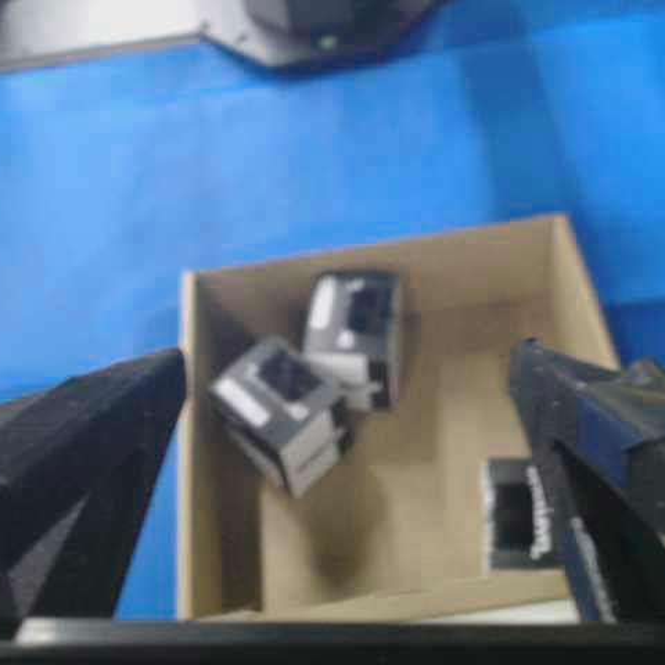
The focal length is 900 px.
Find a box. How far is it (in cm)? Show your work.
Pixel: (281, 408)
Endpoints: (235, 360), (334, 464)
Size in pixels = sqrt((334 - 235)**2 + (464 - 360)**2) = 144 px
True size ~ 8.0 cm
Depth = focal length * true size / size in pixels = 900 * 8.0 / 144 = 50.0 cm
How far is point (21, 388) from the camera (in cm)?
55.4
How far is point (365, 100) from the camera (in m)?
0.680
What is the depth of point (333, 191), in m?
0.627
